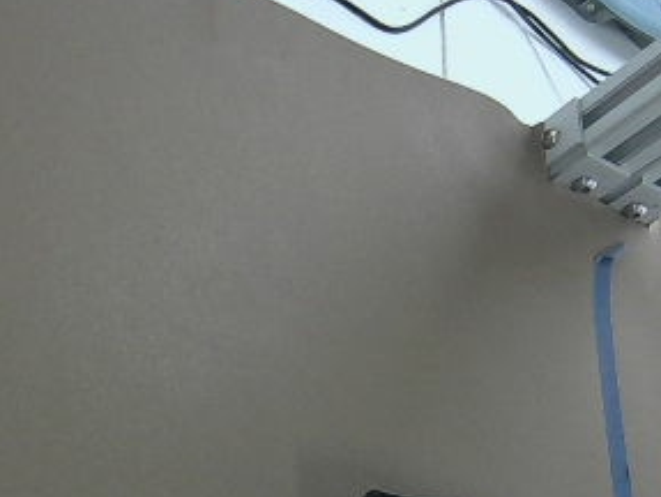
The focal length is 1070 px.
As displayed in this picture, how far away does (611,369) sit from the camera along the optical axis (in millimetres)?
457

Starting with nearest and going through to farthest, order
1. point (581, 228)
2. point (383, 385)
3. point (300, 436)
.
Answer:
1. point (300, 436)
2. point (383, 385)
3. point (581, 228)

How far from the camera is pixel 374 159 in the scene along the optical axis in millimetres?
434

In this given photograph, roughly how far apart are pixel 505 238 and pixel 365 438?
0.133 metres

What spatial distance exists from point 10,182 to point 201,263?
68mm

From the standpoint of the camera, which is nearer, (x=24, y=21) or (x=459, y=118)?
(x=24, y=21)

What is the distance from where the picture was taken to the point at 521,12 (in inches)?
30.08

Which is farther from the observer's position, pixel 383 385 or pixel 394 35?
pixel 394 35

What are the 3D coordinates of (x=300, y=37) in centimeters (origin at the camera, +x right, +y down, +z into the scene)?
(-1.3, -8.5, 44.3)

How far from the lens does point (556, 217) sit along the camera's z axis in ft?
1.589

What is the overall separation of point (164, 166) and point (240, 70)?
64 mm

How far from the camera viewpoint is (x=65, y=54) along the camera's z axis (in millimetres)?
368

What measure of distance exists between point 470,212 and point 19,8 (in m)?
0.197

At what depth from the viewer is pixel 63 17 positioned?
0.375m

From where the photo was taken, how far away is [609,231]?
0.501 m

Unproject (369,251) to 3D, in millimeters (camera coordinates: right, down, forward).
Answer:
(15, 2, 407)

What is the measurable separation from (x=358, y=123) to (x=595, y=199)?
4.96 inches

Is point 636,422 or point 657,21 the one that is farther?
point 657,21

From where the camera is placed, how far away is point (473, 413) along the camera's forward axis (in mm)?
398

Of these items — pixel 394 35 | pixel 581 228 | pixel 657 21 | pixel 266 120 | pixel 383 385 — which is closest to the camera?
pixel 383 385

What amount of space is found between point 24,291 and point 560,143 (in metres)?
0.262

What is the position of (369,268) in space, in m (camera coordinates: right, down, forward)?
(0.014, 0.007, 0.403)

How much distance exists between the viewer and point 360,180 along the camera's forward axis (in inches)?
16.67
